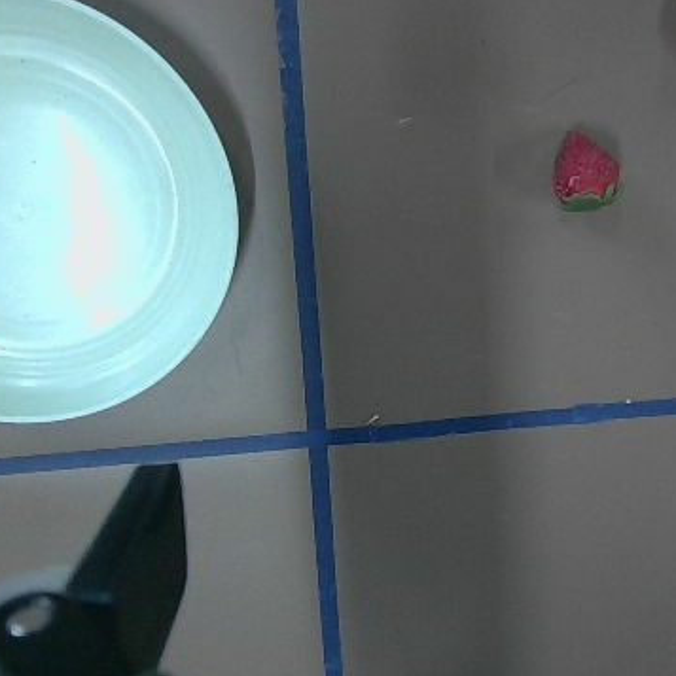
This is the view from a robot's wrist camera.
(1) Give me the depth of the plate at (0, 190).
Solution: 405 mm
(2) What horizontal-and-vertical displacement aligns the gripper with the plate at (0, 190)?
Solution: 193 mm left, 21 mm up
